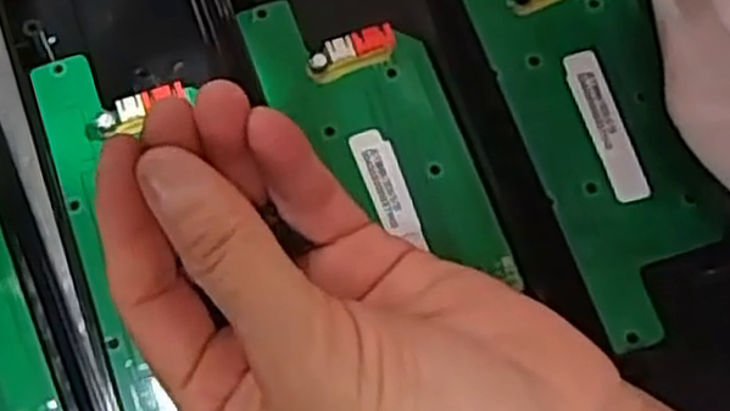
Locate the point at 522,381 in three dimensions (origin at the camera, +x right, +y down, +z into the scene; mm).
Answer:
(31, 36, 187)

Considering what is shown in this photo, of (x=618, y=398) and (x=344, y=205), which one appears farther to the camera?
(x=344, y=205)

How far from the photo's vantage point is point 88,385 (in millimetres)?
253

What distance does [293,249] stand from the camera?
0.218m

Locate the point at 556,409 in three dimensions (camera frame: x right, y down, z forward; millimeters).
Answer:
(37, 41, 186)

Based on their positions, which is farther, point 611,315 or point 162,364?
point 611,315

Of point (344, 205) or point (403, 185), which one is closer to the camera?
point (344, 205)

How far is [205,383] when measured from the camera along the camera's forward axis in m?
0.198

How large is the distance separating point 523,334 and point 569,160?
98 mm

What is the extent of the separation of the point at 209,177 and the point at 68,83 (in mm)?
106

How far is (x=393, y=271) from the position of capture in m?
0.216

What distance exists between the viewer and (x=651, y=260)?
278 millimetres

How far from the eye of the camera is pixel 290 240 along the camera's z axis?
0.218m

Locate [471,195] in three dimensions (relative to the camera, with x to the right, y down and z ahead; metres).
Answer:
(0.031, -0.003, 0.277)

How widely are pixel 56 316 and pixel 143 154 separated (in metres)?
0.095

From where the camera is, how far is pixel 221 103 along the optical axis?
0.188 meters

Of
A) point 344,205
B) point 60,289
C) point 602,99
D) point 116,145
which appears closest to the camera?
point 116,145

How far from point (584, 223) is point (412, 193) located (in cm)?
5.2

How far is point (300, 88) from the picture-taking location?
0.911ft

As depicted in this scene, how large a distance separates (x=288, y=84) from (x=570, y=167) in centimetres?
9.0

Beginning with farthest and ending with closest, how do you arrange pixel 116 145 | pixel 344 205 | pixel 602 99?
1. pixel 602 99
2. pixel 344 205
3. pixel 116 145

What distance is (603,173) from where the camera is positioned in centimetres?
28.3

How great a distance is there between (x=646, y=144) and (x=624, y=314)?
0.175 ft
